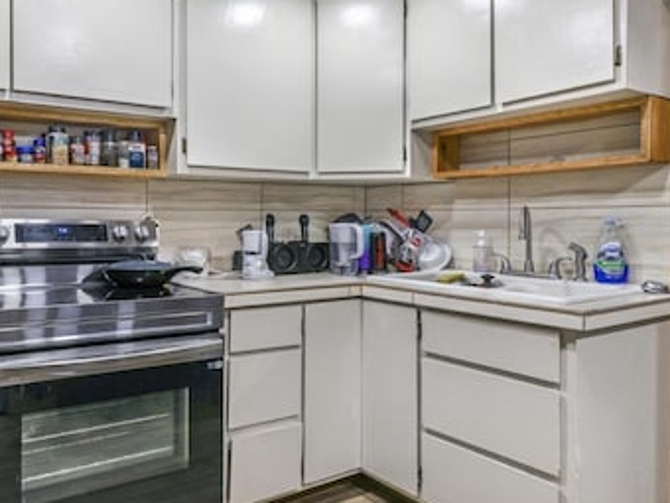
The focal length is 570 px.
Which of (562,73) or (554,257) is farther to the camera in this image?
(554,257)

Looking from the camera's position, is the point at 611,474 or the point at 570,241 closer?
the point at 611,474

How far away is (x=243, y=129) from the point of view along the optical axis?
2.41 metres

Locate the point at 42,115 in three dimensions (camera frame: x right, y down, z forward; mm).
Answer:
(-1108, -514, 2042)

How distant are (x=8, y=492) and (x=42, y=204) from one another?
1.12 m

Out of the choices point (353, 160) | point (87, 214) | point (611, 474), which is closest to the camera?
point (611, 474)

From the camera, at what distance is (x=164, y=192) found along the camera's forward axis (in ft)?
8.03

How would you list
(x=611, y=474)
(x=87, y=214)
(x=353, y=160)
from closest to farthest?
(x=611, y=474)
(x=87, y=214)
(x=353, y=160)

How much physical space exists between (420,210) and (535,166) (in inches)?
29.5

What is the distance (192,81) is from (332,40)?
2.41 ft

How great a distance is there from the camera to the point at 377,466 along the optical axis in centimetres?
239

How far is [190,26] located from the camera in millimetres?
2241

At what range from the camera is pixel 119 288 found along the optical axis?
79.3 inches

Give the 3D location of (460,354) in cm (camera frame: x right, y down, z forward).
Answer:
(42, 35, 205)

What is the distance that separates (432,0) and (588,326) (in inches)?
59.9

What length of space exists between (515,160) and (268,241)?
3.77 ft

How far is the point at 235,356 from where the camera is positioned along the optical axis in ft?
6.74

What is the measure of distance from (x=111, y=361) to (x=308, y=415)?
92 cm

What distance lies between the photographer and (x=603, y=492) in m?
1.86

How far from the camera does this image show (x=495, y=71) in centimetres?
229

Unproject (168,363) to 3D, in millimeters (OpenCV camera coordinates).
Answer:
(-523, 349, 1740)

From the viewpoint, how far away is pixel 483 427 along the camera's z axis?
1985 millimetres
